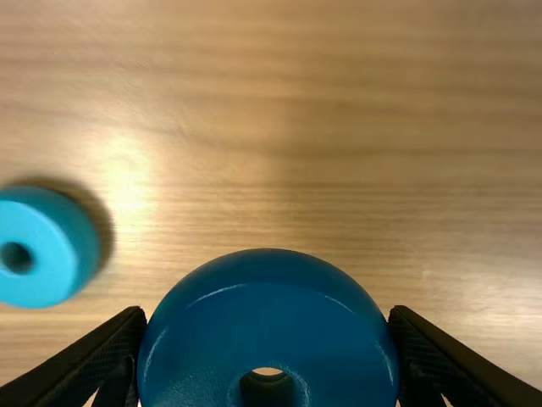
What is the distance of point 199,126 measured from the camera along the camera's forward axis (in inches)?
5.84

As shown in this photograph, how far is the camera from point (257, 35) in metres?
0.135

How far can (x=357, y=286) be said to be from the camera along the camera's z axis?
0.085 meters

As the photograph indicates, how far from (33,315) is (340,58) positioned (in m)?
0.214

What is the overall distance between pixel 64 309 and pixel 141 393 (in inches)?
5.44

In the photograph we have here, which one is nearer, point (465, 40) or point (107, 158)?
point (465, 40)

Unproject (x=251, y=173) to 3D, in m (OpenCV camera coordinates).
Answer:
(-0.006, -0.015, 0.155)

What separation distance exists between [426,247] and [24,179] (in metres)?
0.203

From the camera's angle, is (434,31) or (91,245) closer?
(434,31)

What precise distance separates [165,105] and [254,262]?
3.84 inches

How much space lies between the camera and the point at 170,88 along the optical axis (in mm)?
143

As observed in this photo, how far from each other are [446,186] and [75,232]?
175 millimetres

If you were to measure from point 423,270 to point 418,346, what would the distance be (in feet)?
0.382

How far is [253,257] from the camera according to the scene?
8.2cm

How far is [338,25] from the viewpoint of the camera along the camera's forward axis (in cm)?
13.3

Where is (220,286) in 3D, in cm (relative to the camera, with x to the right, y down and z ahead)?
(-1.0, 1.8, 7.4)

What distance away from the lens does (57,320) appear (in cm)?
18.9

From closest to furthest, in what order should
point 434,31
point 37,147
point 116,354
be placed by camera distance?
point 116,354, point 434,31, point 37,147

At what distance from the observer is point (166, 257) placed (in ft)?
0.565

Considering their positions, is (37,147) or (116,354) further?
(37,147)

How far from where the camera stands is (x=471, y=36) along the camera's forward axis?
0.437 ft

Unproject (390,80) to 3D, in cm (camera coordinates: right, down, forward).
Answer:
(5.3, -5.3, 13.9)

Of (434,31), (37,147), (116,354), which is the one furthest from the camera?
(37,147)
